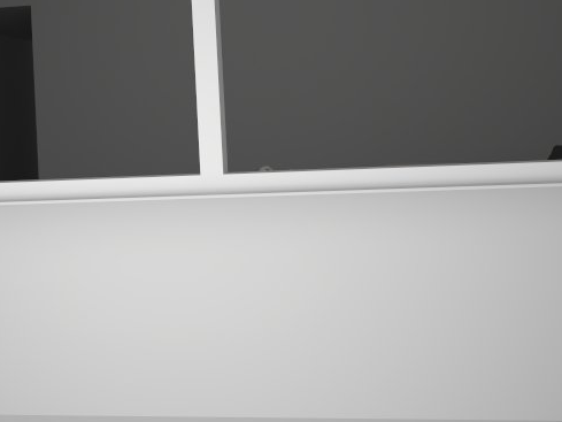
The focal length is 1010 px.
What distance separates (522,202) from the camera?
3.73 metres

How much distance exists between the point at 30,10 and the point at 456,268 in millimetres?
7056

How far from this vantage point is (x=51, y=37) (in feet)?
30.4

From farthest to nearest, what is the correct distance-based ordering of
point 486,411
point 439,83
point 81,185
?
point 439,83 → point 486,411 → point 81,185

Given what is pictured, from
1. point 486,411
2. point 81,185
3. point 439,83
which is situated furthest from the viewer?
point 439,83

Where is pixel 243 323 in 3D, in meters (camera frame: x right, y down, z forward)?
(-0.15, 0.42, 3.87)

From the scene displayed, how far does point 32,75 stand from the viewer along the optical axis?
13.4 metres

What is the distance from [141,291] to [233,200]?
0.50m

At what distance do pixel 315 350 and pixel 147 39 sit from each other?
5.88 meters

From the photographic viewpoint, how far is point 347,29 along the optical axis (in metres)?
9.02

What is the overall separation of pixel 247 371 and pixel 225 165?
0.83 metres

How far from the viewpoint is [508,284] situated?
377cm

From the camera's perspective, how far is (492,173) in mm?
3421

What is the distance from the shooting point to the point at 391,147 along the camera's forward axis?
9.09 metres

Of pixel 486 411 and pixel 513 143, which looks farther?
pixel 513 143

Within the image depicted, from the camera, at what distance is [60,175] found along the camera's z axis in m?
9.40

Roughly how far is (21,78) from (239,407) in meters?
9.89

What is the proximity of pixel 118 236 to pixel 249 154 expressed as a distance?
5373 mm

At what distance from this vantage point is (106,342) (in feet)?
12.9

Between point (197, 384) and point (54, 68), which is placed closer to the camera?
point (197, 384)

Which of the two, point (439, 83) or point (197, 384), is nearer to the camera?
point (197, 384)

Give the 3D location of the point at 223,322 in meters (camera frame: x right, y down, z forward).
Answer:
(-0.22, 0.42, 3.88)

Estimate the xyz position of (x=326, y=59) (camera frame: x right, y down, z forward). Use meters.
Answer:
(0.41, -1.35, 9.06)
